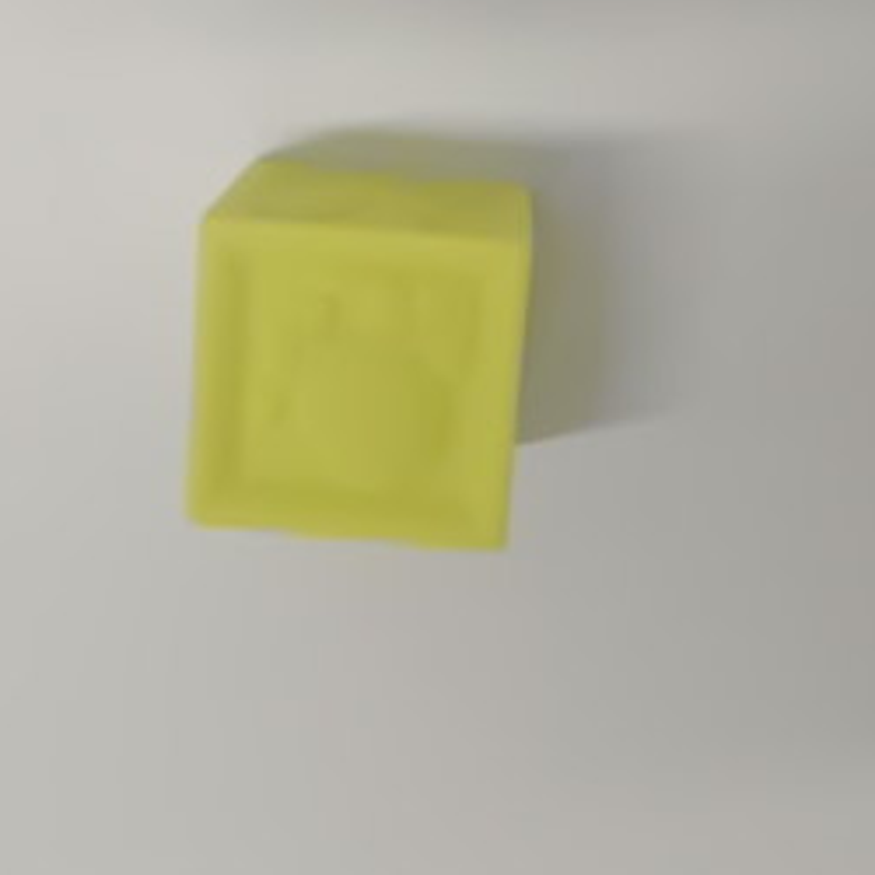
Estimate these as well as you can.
i need the depth for the small yellow cube at pixel (358, 295)
A. 29.3 cm B. 16.6 cm
Answer: A
Jaw opening for the small yellow cube at pixel (358, 295)?
A. 5.3 cm B. 2.8 cm
Answer: A
